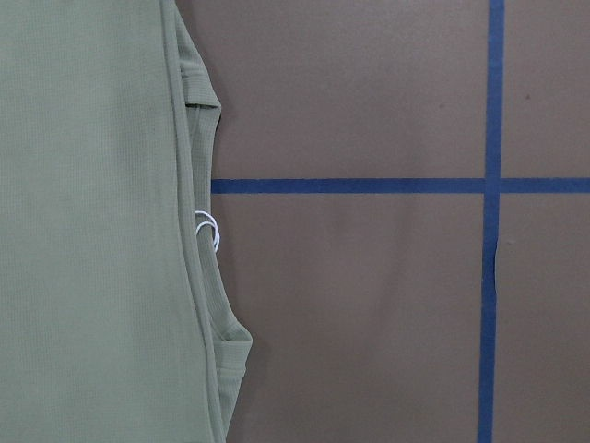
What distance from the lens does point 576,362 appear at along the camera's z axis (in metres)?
0.282

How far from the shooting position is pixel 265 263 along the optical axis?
0.292 meters

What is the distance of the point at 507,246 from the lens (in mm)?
281

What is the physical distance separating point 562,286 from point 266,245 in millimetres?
198

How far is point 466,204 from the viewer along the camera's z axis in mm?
281

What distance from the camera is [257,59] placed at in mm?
285

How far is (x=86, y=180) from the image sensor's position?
0.291 metres

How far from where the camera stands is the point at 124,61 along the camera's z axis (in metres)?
0.287

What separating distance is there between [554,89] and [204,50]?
0.231m

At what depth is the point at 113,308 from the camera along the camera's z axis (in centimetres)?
29.5

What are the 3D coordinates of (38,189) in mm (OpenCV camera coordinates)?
(-178, -21, 294)

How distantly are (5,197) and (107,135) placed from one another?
0.280 feet

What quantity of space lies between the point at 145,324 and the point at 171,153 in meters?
0.118

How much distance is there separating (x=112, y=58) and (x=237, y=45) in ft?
0.280

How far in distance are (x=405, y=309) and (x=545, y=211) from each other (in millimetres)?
111

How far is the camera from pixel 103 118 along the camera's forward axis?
0.289 metres

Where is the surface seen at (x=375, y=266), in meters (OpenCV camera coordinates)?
(0.053, 0.031, 0.287)

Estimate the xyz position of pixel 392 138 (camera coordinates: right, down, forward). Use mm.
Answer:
(64, -54, 282)
